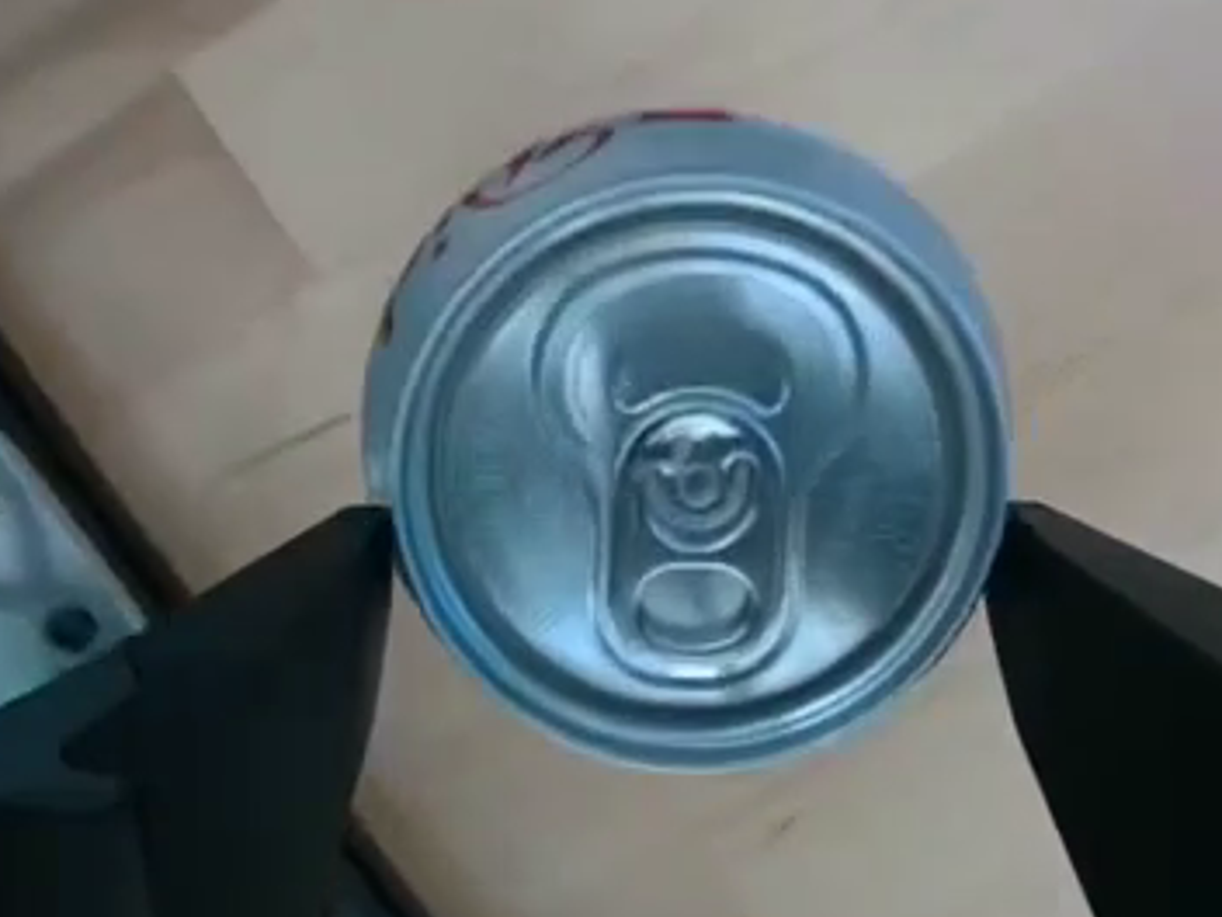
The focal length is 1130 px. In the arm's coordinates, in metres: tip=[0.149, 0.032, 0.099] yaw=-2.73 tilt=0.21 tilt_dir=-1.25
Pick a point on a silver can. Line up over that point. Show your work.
Silver can: at (685, 442)
Going straight down, the gripper lands at: (673, 553)
Gap right in the picture ≈ -0.001 m
Gap up in the picture ≈ 0.013 m
Picture right, in the arm's axes = (cos(yaw), sin(yaw)) = (cos(-2.73), sin(-2.73)) = (-0.916, -0.400)
Picture up, in the arm's axes = (-sin(yaw), cos(yaw)) = (0.400, -0.916)
Move = gap right × picture right + gap up × picture up = -0.001 × (-0.916, -0.400) + 0.013 × (0.400, -0.916) = (0.006, -0.012) m
Target = tip + move = (0.149, 0.032) + (0.006, -0.012) = (0.155, 0.020) m
Distance to move = √(0.006² + (-0.012)²) = 0.013 m
Lined up before the move (within 0.02 m)? 0.013 < 0.02, so yes
